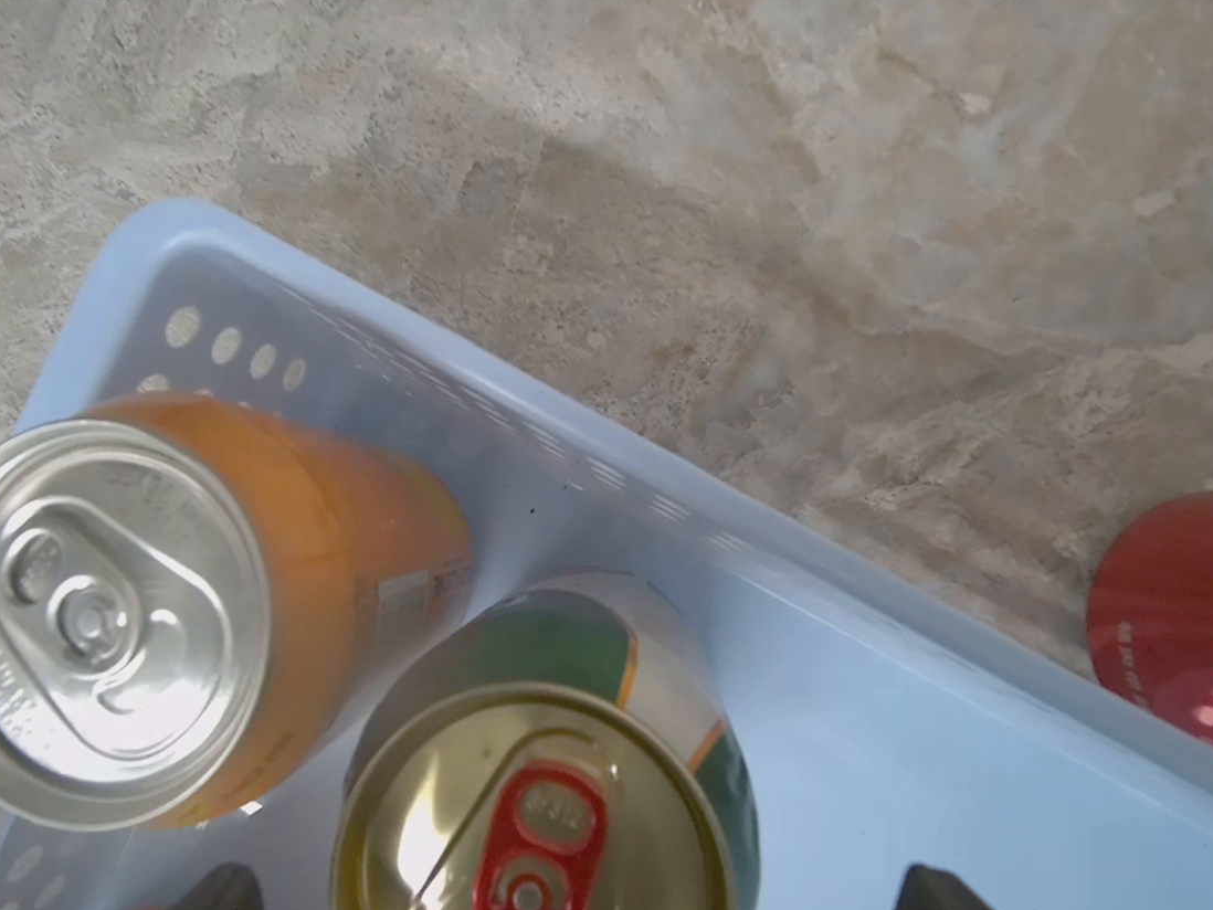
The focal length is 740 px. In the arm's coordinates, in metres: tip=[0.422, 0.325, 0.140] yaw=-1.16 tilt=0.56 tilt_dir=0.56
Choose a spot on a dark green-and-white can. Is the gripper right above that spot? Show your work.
Dark green-and-white can: at (535, 876)
Going straight down, the gripper lands at: (584, 885)
Offset right in the picture ≈ -0.006 m
Offset up in the picture ≈ 0.001 m
Picture right, in the arm's axes = (cos(yaw), sin(yaw)) = (cos(-1.16), sin(-1.16)) = (0.399, -0.917)
Picture up, in the arm's axes = (-sin(yaw), cos(yaw)) = (0.917, 0.399)
Move = offset right × picture right + offset up × picture up = -0.006 × (0.399, -0.917) + 0.001 × (0.917, 0.399) = (-0.001, 0.006) m
New position = tip + move = (0.422, 0.325) + (-0.001, 0.006) = (0.421, 0.331) m
Distance to move = √((-0.001)² + 0.006²) = 0.006 m
Lined up (within 0.02 m)? 0.006 < 0.02, so yes
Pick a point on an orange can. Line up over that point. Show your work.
Orange can: at (101, 618)
Going straight down, the gripper lands at: (584, 885)
Offset right in the picture ≈ -0.070 m
Offset up in the picture ≈ 0.032 m
Picture right, in the arm's axes = (cos(yaw), sin(yaw)) = (cos(-1.16), sin(-1.16)) = (0.399, -0.917)
Picture up, in the arm's axes = (-sin(yaw), cos(yaw)) = (0.917, 0.399)
Move = offset right × picture right + offset up × picture up = -0.070 × (0.399, -0.917) + 0.032 × (0.917, 0.399) = (0.001, 0.077) m
New position = tip + move = (0.422, 0.325) + (0.001, 0.077) = (0.423, 0.402) m
Distance to move = √(0.001² + 0.077²) = 0.077 m
Lined up to begin with (within 0.02 m)? 0.077 ≥ 0.02, so no
